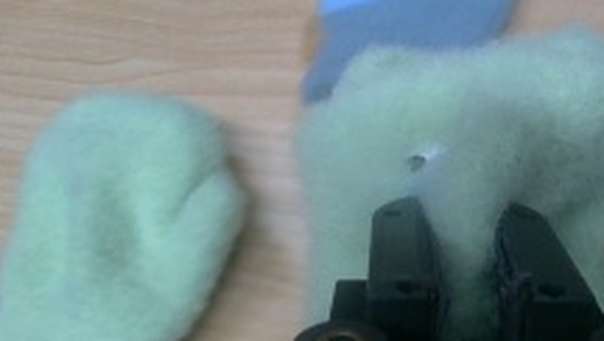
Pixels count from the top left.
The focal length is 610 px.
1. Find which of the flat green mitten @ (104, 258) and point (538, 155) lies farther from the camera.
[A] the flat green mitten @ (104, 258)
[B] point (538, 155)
[A]
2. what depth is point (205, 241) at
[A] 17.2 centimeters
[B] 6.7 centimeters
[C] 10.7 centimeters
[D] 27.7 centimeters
[A]
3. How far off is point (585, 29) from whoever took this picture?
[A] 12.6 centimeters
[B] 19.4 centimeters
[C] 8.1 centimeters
[B]
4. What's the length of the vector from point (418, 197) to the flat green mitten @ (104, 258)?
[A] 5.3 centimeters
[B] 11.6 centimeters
[B]
